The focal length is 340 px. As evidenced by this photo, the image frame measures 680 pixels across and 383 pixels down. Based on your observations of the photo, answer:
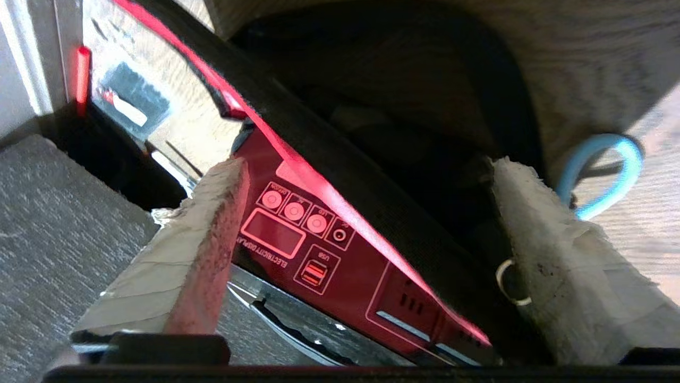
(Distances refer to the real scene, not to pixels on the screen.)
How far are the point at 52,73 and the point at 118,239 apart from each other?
0.831ft

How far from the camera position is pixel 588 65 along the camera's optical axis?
18.3cm

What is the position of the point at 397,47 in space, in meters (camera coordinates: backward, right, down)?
(-0.232, 0.038, -0.100)

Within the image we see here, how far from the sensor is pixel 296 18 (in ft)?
0.840

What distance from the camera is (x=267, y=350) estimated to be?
69.1 cm

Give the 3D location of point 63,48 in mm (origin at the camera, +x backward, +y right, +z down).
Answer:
(-419, -343, -181)

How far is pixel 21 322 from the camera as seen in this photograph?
0.466 m

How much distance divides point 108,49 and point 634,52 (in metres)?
0.515

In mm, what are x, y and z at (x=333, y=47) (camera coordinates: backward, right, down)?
(-257, -6, -111)

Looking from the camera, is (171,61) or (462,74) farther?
(171,61)

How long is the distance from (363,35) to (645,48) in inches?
6.15

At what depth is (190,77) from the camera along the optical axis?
0.388 meters

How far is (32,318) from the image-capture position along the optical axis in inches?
18.60

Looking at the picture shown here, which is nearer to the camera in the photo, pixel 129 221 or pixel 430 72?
pixel 430 72

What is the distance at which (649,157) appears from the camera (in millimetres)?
202

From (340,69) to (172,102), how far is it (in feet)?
0.953

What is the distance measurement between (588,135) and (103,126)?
0.689m

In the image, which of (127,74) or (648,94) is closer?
(648,94)

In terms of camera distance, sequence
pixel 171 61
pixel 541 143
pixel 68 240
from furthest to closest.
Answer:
pixel 68 240 → pixel 171 61 → pixel 541 143

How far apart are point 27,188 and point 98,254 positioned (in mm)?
132

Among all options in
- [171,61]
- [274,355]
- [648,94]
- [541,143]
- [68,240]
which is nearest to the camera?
[648,94]

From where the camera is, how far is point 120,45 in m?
0.403

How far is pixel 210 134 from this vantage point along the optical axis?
46.8cm
